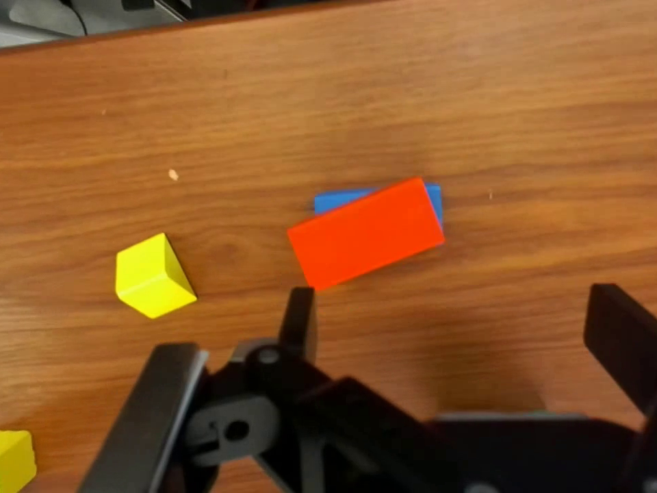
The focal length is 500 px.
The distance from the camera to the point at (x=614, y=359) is 0.138 m.
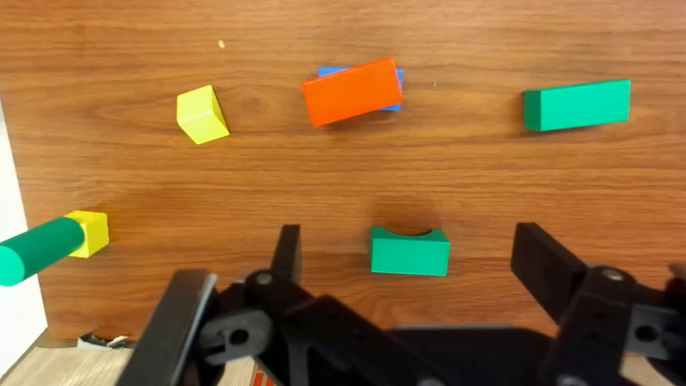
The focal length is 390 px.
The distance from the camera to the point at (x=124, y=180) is 0.338 m.
